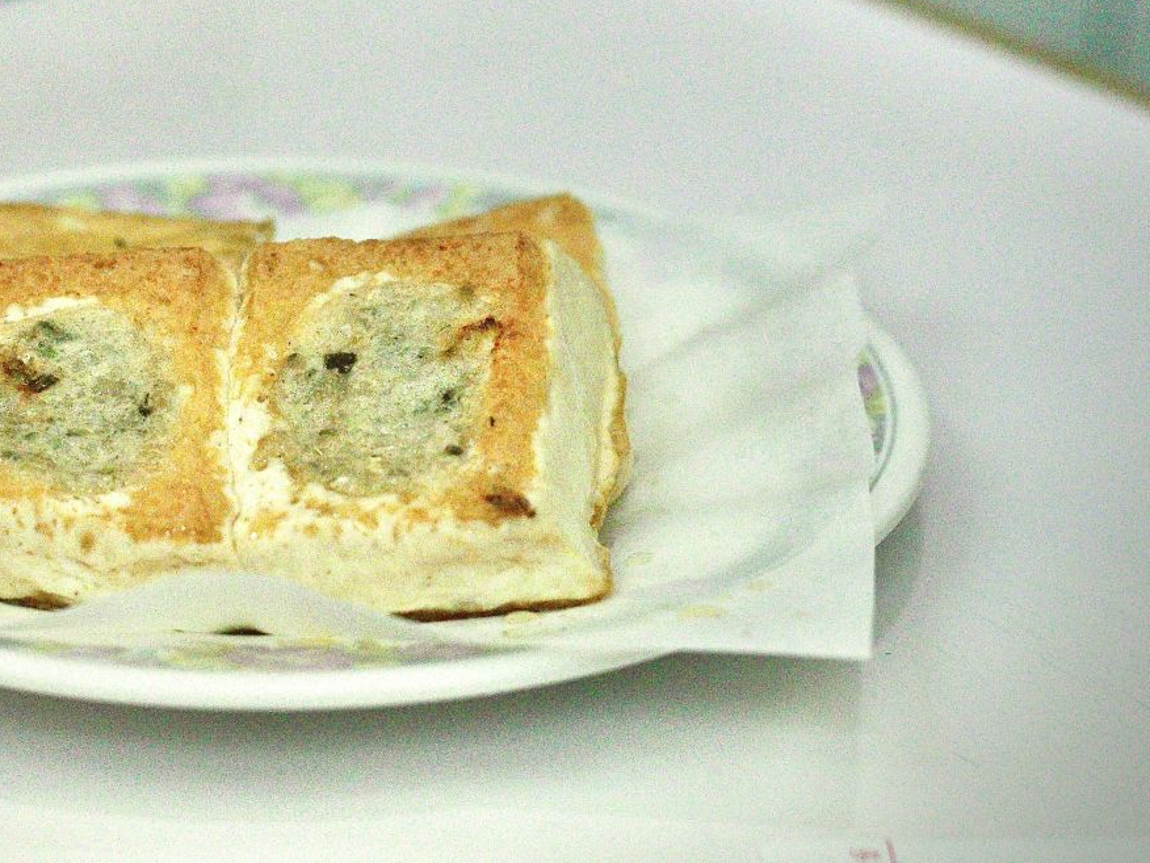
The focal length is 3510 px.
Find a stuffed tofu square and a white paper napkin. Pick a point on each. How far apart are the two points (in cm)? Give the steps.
Stuffed tofu square: pixel (425, 420), depth ~ 48.3 cm
White paper napkin: pixel (676, 530), depth ~ 49.4 cm
Offset in the image plane ~ 3.9 cm
Depth offset = 49.4 - 48.3 = 1.1 cm
Total distance = sqrt(offset in the image plane**2 + depth offset**2) = sqrt(3.9**2 + 1.1**2) = 4.1 cm
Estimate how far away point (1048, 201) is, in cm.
64.5
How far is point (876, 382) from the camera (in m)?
0.517
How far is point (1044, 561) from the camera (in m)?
0.516
